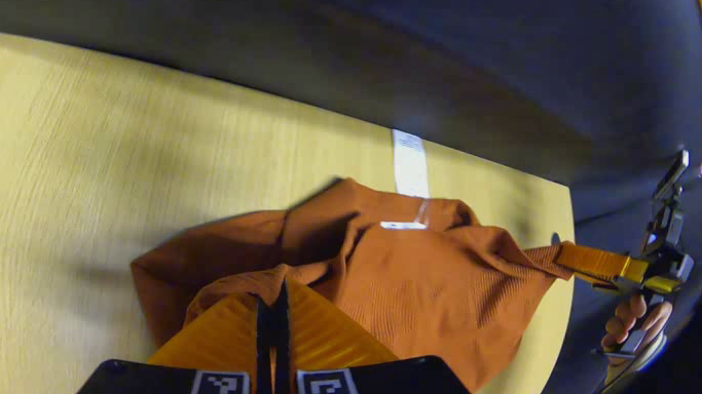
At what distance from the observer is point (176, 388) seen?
0.061m

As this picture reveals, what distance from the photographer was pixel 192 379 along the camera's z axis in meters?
0.066

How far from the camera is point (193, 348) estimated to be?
0.087 meters

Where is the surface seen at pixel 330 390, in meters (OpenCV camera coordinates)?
(-0.001, 0.057, 0.071)

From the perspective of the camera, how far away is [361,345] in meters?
0.100

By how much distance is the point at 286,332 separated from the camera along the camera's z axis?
0.106m

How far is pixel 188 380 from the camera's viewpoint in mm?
65

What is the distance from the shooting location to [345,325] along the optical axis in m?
0.112

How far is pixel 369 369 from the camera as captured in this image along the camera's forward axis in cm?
8.0

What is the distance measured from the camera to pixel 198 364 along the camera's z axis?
3.12 inches
